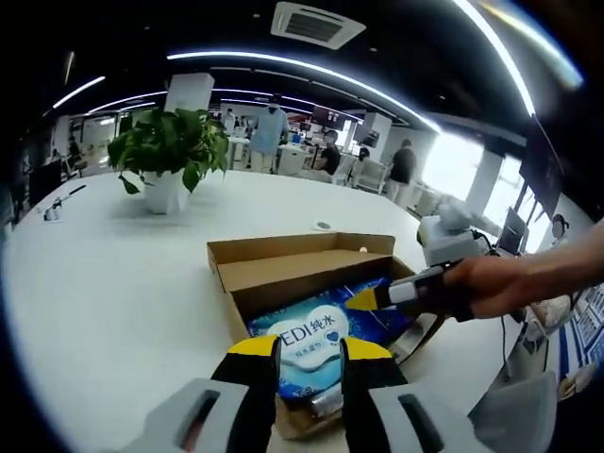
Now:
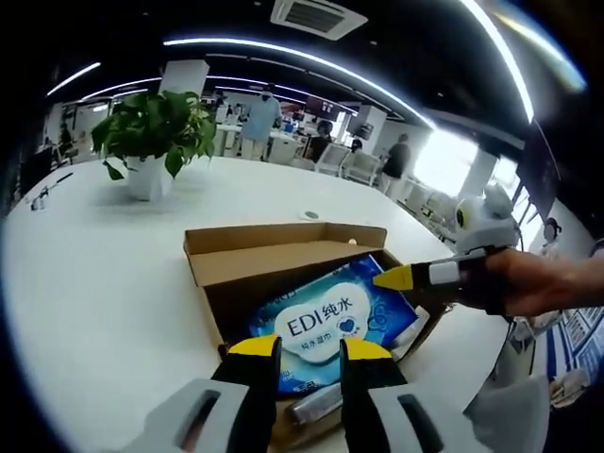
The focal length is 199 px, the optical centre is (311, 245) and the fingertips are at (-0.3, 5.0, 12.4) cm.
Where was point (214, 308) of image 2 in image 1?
[241, 311]
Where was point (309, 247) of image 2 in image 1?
[322, 256]
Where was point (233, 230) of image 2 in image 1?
[252, 242]
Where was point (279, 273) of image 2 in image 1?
[299, 279]
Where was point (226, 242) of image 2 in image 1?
[249, 252]
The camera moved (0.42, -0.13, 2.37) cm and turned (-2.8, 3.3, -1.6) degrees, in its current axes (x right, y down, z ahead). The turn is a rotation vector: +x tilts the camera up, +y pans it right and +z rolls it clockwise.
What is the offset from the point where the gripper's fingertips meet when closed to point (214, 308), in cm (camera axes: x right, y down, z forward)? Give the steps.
Match in image 1: (241, 311)
Lens distortion: too large to triangulate
Estimated depth: about 17.9 cm
Right of the camera: about -9.8 cm
Down from the camera: about 6.3 cm
From the fingertips = (right, down, depth) - fingertips = (-9.8, 6.3, 17.9) - (-0.3, 5.0, 12.4) = (-9.5, 1.3, 5.5) cm
Between the fingers? no
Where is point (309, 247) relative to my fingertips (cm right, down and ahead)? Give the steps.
Match in image 1: (322, 256)
Lens distortion: small
Without the rotation = (322, 256) rotated by (2.8, -3.3, 1.6) degrees = (310, 246)
Parallax in x = 310 - 309 = 1 px, too small to triangulate
Estimated depth: about 34.3 cm
Right of the camera = (x - centre x) * depth / focal length = (309 - 311) * 34.3 / 199 = -0.3 cm
Down from the camera = (y - centre y) * depth / focal length = (247 - 245) * 34.3 / 199 = 0.3 cm
From the fingertips = (right, down, depth) - fingertips = (-0.3, 0.3, 34.3) - (-0.3, 5.0, 12.4) = (0.0, -4.7, 21.9) cm
Between the fingers? no
